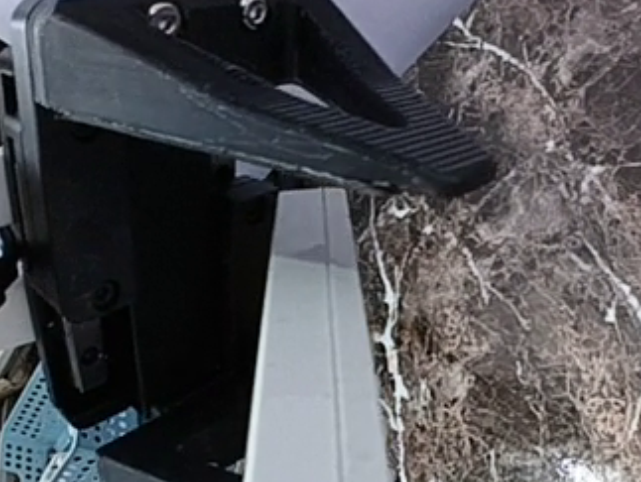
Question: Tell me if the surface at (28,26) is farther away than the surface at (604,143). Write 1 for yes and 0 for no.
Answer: 0

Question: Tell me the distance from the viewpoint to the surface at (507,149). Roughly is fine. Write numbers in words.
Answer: forty-three centimetres

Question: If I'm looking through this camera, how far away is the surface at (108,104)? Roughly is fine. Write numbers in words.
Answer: eleven centimetres

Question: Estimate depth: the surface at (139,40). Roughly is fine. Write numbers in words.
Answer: eleven centimetres

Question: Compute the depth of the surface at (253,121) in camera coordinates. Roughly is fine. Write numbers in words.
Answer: eleven centimetres

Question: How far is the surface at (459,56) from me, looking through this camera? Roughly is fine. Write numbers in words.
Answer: fifty-one centimetres

